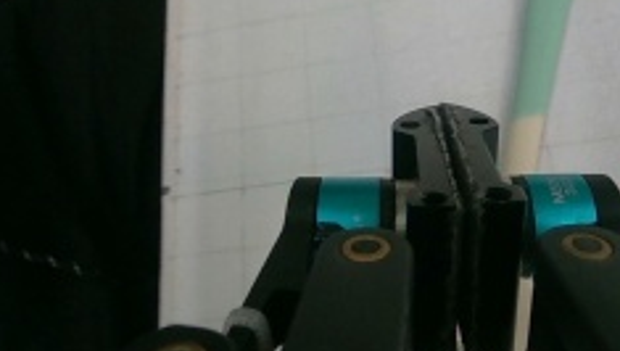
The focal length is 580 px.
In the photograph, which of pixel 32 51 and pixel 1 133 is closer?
pixel 1 133

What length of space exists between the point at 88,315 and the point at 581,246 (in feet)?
1.021

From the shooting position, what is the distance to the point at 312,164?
0.602ft

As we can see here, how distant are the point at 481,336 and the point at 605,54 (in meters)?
0.126

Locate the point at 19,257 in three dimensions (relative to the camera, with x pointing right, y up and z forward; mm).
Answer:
(-149, -42, 321)

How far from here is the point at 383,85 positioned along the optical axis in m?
0.183

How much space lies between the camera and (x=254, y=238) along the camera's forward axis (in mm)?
183

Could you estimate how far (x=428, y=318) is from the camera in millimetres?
78

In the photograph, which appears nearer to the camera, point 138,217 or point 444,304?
point 444,304

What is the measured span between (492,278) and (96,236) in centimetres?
32.3

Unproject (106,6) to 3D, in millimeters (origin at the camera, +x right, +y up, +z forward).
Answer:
(-131, 110, 384)

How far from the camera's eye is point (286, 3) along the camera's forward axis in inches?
7.90

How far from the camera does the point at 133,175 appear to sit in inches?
14.27

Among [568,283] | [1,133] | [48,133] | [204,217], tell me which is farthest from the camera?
[48,133]

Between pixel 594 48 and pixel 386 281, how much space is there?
0.466 ft

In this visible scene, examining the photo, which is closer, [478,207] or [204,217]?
[478,207]

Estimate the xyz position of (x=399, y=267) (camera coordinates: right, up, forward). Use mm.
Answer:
(10, -10, 63)

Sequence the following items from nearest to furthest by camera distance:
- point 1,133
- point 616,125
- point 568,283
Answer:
point 568,283 → point 616,125 → point 1,133

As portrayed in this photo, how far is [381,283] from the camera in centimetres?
6.1

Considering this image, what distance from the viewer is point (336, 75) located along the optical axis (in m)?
0.189

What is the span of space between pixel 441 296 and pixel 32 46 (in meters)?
0.377

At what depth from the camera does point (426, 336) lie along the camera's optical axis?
7.9cm
